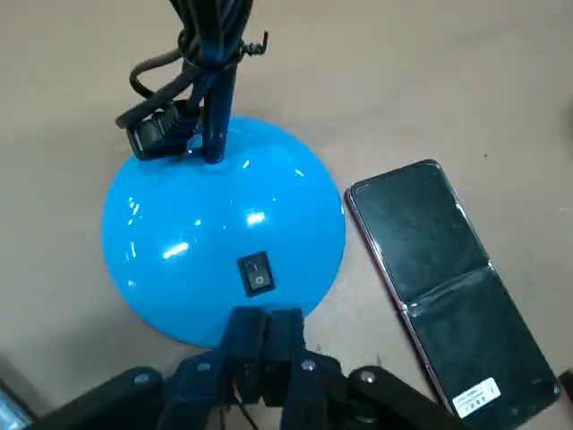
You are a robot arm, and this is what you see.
1. If the photo were rotated 180 degrees, which side would the black phone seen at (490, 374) end up on, right or left?
[A] right
[B] left
B
2. The black phone sits toward which compass direction, east or west, if this photo was taken with the camera level and looking south?
[A] east
[B] west
B
